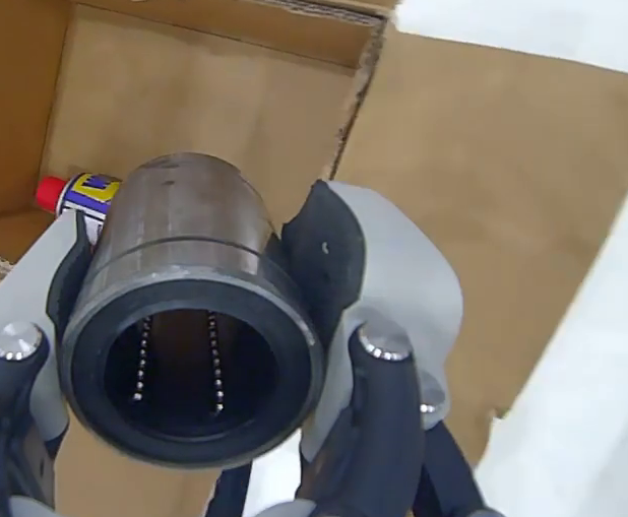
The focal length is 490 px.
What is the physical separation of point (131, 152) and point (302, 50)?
19.3 centimetres

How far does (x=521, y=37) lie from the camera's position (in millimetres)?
402

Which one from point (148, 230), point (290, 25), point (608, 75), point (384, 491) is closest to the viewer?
point (384, 491)

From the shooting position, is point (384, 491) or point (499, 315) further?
point (499, 315)

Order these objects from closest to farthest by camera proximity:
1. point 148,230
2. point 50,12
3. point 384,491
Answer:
point 384,491, point 148,230, point 50,12

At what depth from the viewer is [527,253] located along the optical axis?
244 mm

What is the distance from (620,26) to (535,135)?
0.229 meters

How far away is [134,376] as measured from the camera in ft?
0.352

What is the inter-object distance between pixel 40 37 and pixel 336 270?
434 mm

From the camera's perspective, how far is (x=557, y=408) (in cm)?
46.7

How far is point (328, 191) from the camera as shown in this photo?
120 millimetres

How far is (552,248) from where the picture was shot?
0.240 metres

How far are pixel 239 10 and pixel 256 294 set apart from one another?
0.270 metres

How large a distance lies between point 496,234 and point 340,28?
0.143 meters

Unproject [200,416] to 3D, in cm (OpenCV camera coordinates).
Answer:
(-2.6, 3.6, 10.8)

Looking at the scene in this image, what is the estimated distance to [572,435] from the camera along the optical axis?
0.470 metres

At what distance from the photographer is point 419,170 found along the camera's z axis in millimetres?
260

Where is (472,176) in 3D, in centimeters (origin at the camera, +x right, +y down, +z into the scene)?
(7.0, -3.9, 24.9)

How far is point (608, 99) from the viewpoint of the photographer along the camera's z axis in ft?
0.748

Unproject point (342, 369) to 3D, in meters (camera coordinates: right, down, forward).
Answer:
(0.004, 0.020, 0.093)

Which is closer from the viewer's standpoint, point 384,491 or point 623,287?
point 384,491

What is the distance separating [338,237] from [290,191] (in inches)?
13.19

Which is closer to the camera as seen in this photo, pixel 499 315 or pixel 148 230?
pixel 148 230
